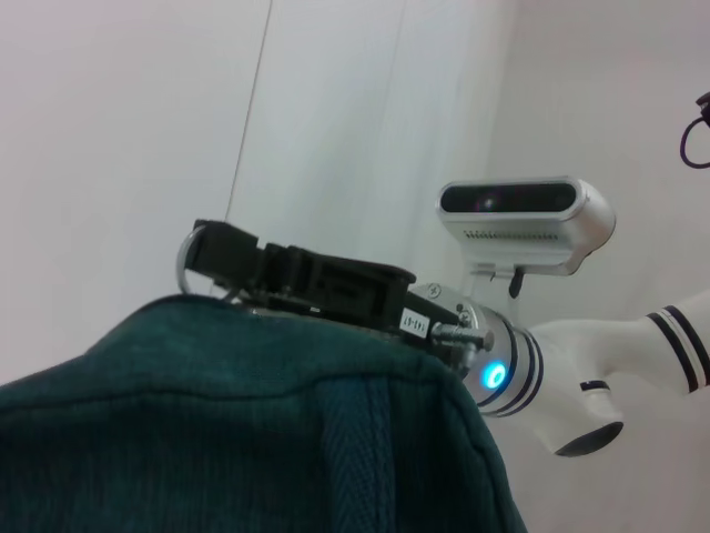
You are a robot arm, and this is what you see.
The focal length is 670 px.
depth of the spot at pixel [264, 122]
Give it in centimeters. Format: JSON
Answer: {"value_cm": 78.3}
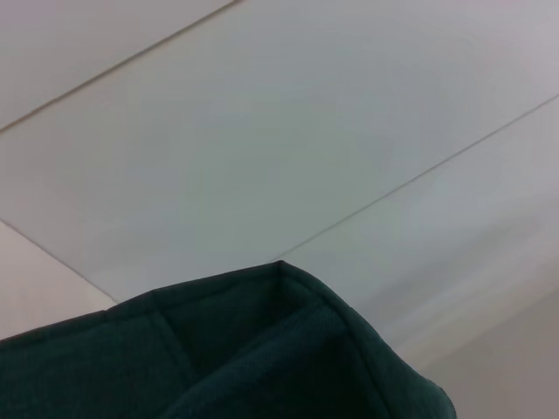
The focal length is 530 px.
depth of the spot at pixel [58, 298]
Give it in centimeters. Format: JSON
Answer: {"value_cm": 47.8}
